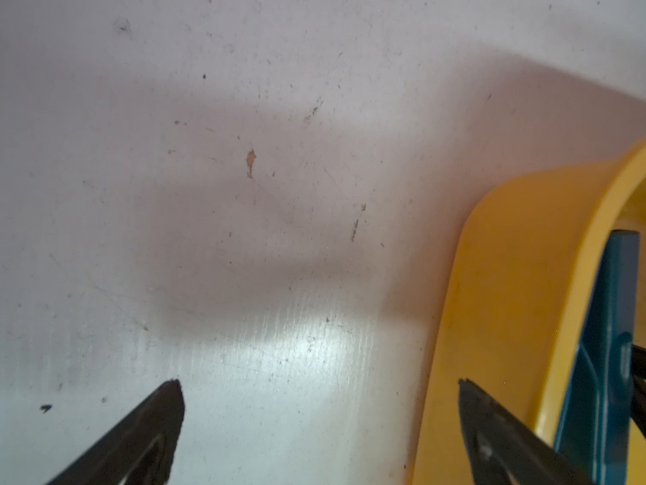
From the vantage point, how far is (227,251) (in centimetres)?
12.3

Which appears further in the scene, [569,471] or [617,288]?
[617,288]

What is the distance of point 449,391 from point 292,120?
5.24 inches

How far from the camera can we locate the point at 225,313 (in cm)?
12.7

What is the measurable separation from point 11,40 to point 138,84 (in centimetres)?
3.9

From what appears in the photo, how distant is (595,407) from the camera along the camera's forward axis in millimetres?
139

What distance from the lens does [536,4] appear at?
149 millimetres

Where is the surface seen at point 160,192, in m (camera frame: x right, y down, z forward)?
(-0.065, -0.019, 0.113)

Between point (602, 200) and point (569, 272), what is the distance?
2.1 cm

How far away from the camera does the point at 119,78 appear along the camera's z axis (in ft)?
0.340

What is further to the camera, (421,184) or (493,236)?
(421,184)

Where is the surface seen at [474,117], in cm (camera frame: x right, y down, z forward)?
(7.7, -6.0, 14.8)

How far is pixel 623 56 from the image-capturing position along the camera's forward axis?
171 mm

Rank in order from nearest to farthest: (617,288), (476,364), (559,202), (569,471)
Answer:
(569,471) < (559,202) < (476,364) < (617,288)

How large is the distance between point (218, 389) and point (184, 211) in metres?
0.076

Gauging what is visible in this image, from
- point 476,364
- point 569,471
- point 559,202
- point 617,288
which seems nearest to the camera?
point 569,471

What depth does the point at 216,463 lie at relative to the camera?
13.5cm

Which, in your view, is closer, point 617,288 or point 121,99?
point 121,99

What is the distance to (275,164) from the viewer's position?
12.4cm

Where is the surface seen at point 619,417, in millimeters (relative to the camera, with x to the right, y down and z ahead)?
(141, 78, 142)

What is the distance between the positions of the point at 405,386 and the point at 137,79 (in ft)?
0.596

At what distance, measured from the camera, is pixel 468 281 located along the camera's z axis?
0.131 m

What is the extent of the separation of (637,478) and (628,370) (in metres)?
0.162
